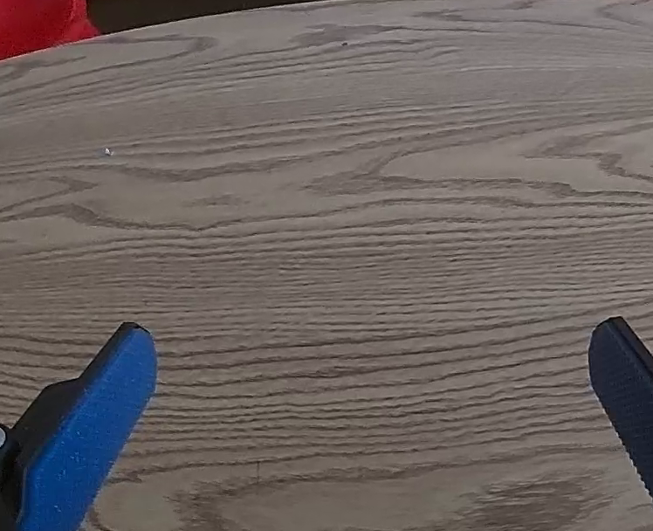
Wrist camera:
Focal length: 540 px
I'm trying to figure out if the spot at pixel (50, 362) or the bare wooden table near (409, 150) is closer to the camera. Which?
It looks like the spot at pixel (50, 362) is nearer.

The spot at pixel (557, 231) from the bare wooden table near (409, 150), distance?
Around 92 mm, point to point.

Depth of the spot at pixel (518, 187) minus depth of the spot at pixel (487, 319)?
I'd say 38 mm.

At what distance from the camera does the spot at pixel (43, 161) appear?
Roughly 320 mm.

